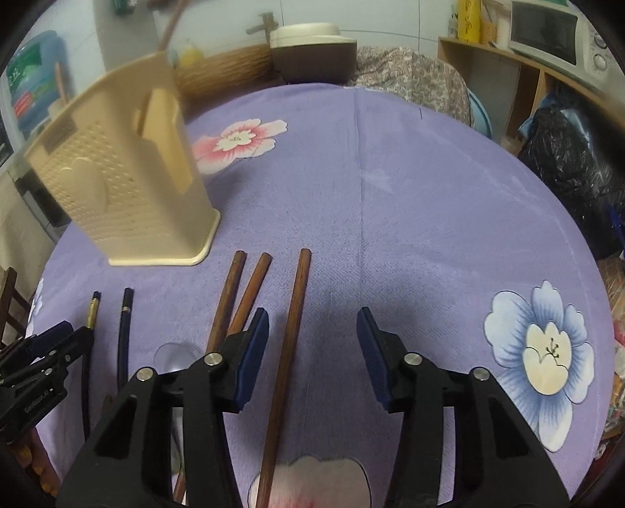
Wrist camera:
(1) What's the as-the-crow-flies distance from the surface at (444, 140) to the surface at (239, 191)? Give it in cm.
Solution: 27.0 centimeters.
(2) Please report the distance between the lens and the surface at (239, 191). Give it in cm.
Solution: 22.8 centimeters.
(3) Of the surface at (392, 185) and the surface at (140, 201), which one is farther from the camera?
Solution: The surface at (392, 185).
